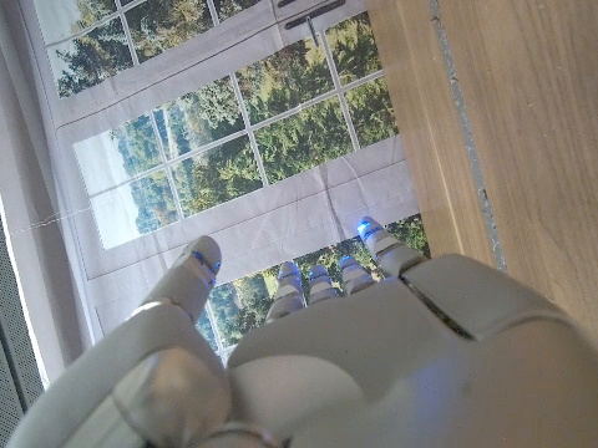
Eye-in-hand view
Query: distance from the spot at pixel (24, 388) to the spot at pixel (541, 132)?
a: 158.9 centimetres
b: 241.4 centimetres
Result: a
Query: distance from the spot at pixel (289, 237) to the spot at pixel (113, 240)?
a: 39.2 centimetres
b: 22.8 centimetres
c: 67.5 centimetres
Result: a
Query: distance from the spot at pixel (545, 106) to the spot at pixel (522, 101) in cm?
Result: 2.1 centimetres
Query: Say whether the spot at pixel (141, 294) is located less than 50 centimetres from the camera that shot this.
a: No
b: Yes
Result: a
